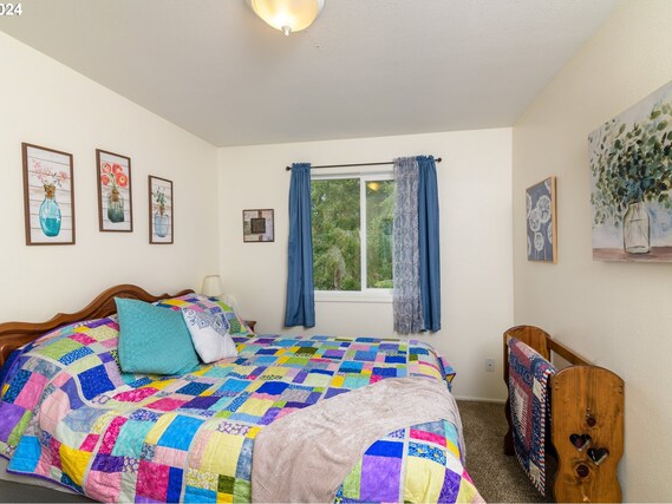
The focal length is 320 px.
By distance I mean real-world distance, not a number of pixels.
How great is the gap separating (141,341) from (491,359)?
2.86m

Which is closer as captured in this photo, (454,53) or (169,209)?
(454,53)

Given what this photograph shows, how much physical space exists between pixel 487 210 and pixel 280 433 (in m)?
2.63

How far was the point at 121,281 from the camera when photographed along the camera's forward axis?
238cm

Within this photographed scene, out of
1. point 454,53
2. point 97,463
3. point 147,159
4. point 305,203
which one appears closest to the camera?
point 97,463

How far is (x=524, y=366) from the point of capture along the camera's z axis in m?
1.80

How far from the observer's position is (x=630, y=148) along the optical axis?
1.31 meters

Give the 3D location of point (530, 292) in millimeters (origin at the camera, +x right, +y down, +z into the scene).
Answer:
(1589, 327, 2555)

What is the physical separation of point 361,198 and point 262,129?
1164mm

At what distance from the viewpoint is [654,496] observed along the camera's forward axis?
1.27 metres

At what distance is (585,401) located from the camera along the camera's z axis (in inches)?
58.7

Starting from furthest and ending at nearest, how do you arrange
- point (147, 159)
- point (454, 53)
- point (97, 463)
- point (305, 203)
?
point (305, 203) → point (147, 159) → point (454, 53) → point (97, 463)

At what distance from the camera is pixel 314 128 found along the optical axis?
296 centimetres

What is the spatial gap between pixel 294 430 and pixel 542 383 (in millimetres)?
1249

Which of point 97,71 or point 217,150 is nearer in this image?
point 97,71

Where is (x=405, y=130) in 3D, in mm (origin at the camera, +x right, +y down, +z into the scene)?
(660, -1146, 2996)

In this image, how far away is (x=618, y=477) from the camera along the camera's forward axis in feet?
4.89

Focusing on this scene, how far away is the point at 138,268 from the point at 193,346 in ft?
3.00

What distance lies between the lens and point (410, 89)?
2.22 metres

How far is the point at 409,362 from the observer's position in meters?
2.00

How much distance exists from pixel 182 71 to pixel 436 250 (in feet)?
7.83

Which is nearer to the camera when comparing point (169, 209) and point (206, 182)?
point (169, 209)

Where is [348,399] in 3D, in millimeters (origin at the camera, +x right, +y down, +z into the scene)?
(64, 702, 1521)
